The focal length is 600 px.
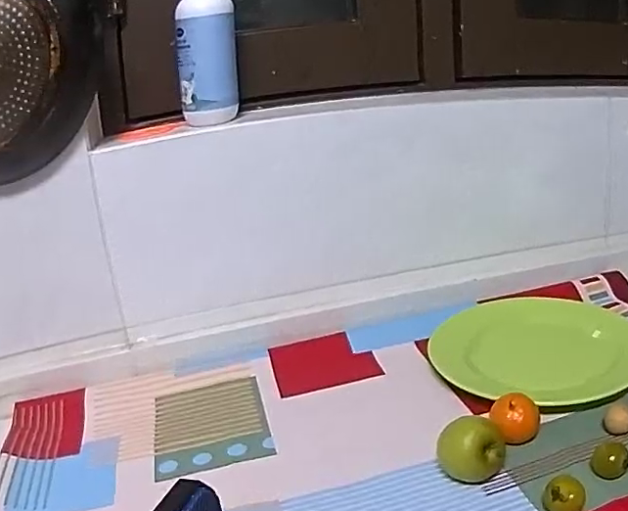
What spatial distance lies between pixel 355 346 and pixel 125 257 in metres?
0.259

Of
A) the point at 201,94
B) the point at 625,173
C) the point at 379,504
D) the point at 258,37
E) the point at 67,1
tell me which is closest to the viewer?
the point at 379,504

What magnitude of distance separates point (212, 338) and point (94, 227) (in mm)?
171

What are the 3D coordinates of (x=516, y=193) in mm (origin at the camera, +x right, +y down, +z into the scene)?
(233, -75, 669)

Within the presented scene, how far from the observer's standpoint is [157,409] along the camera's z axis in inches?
22.40

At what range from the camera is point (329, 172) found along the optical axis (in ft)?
2.041

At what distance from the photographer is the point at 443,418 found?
494 millimetres

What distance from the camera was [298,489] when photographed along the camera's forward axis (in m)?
0.432

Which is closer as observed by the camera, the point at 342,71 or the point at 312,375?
the point at 312,375

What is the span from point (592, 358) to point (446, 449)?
22.4 cm

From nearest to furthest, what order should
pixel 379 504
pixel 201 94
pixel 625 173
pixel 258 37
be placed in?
1. pixel 379 504
2. pixel 201 94
3. pixel 258 37
4. pixel 625 173

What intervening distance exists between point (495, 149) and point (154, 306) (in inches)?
16.18

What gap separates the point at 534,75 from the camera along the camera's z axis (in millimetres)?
699

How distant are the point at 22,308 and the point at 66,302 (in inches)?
2.02

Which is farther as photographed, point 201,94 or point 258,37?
point 258,37

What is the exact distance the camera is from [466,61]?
2.223 ft

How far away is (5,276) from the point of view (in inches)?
22.79

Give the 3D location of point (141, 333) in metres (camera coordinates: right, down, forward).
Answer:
(-0.189, 0.079, 0.629)

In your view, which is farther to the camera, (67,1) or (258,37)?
(258,37)

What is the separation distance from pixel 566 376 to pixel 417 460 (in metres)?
0.176

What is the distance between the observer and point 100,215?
0.586 meters

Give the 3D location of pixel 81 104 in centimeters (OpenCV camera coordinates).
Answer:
(-22.7, -14.4, 53.4)

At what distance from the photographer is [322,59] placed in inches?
25.67
